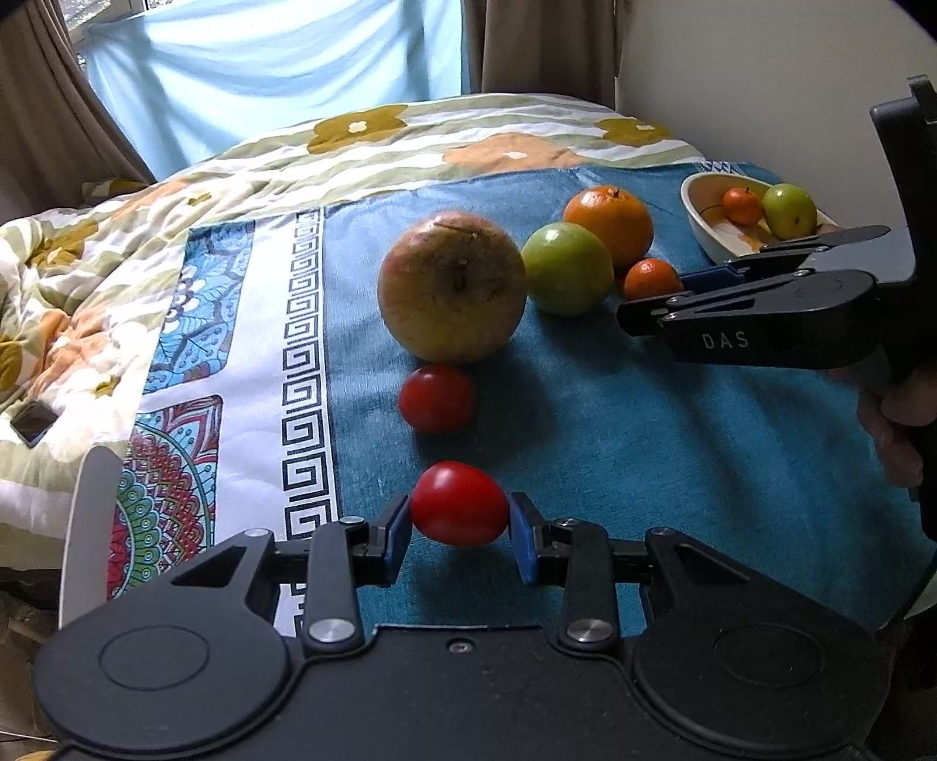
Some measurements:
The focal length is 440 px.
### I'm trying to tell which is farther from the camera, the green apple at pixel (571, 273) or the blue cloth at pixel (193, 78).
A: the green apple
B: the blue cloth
B

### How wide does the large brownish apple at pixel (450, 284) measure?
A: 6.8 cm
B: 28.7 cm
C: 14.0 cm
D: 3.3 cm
A

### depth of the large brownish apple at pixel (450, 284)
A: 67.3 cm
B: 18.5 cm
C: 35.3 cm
B

